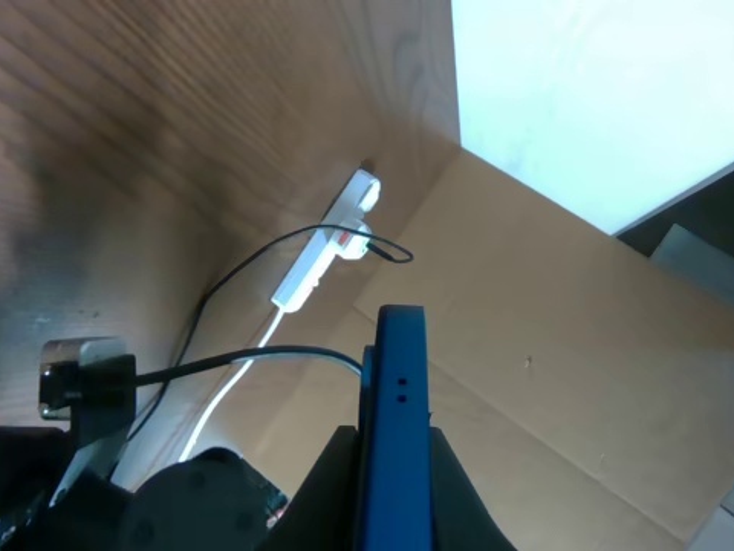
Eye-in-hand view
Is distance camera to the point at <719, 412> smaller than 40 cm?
no
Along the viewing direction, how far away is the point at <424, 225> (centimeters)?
I'd say 104.1 cm.
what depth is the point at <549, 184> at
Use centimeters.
I'd say 92.0 cm.
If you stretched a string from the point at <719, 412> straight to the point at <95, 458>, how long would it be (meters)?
Looks like 0.995 m.
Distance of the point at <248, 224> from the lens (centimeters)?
The point at <248, 224> sits about 48.1 cm away.
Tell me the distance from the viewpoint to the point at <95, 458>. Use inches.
Around 10.7 in.
